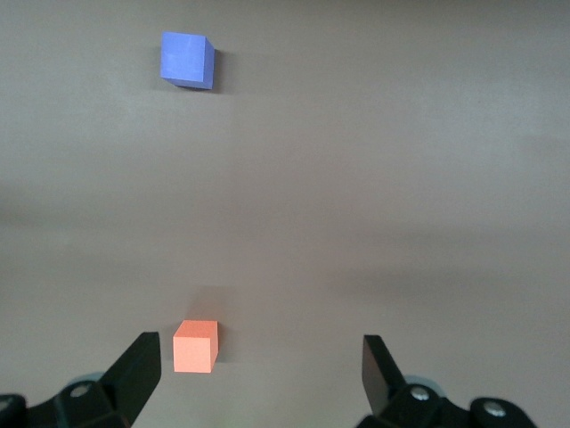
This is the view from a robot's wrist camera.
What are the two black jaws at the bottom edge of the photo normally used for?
They are used for grasping and holding objects.
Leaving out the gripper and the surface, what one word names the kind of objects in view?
blocks
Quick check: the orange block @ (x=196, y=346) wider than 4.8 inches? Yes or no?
No
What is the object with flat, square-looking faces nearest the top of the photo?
a blue block
